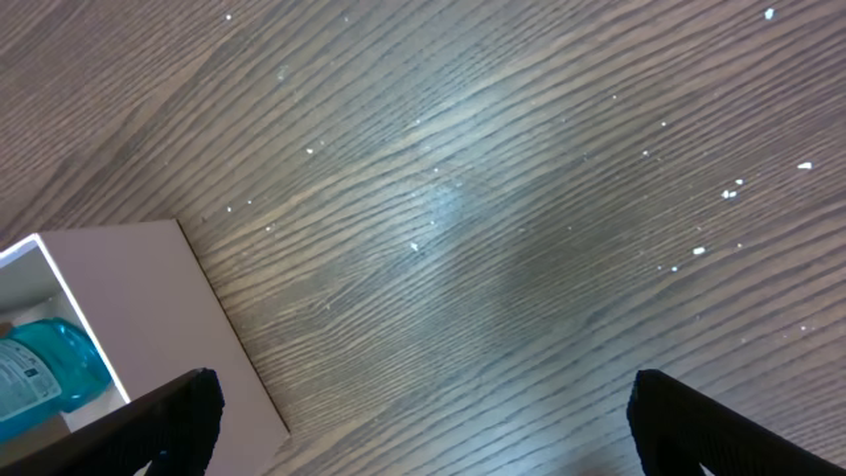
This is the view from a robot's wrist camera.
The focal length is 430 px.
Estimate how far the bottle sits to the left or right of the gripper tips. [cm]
Left by 26.7cm

